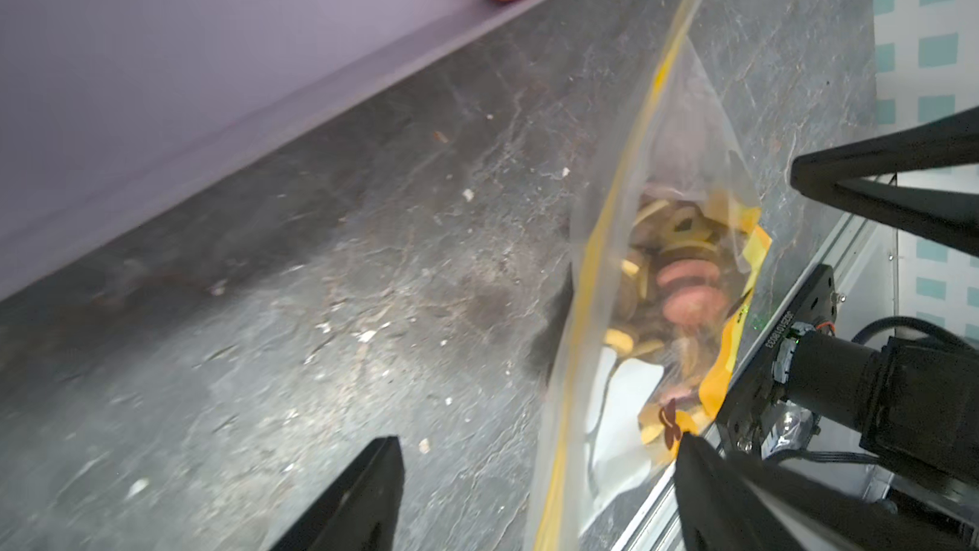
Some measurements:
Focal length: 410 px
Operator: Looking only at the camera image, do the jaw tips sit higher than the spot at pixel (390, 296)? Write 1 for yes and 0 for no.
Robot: 0
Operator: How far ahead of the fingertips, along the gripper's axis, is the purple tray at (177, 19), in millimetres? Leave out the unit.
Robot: 59
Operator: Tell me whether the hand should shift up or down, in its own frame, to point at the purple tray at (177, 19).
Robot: up
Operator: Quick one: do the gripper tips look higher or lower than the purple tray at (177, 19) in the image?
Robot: lower
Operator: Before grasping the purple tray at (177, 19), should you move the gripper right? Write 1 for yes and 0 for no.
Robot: 0
